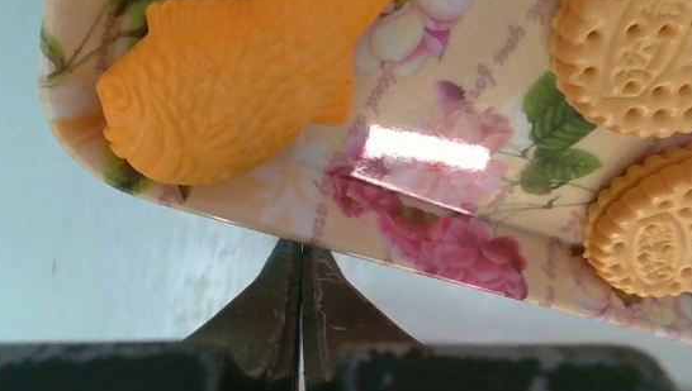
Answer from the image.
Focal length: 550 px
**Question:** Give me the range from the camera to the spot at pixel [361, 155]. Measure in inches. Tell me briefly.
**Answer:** 5.1 inches from the camera.

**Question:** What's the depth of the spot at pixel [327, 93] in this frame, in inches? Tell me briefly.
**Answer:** Maybe 4.2 inches.

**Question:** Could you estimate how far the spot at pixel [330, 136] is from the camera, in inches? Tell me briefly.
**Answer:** Looks like 4.9 inches.

